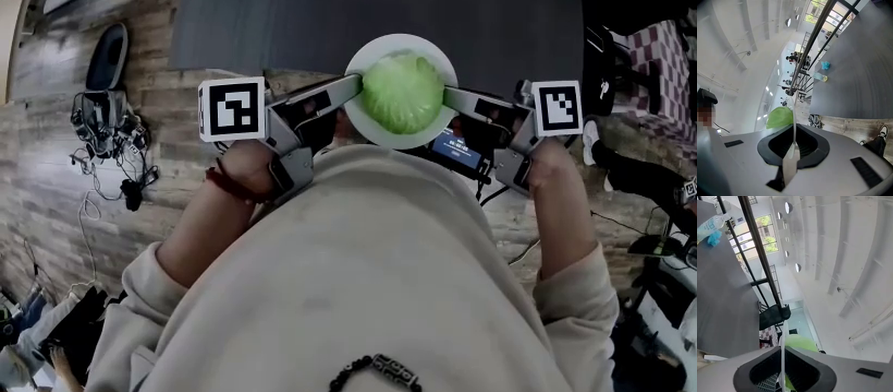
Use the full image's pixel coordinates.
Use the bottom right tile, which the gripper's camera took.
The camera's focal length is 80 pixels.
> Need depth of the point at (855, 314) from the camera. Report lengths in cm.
242.3 cm
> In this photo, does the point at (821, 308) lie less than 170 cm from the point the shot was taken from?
No
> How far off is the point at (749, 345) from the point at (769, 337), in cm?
69.7 cm
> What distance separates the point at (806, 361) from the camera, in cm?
6.2 cm
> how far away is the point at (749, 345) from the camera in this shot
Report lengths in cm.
43.0 cm
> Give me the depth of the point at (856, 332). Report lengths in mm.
2289 mm
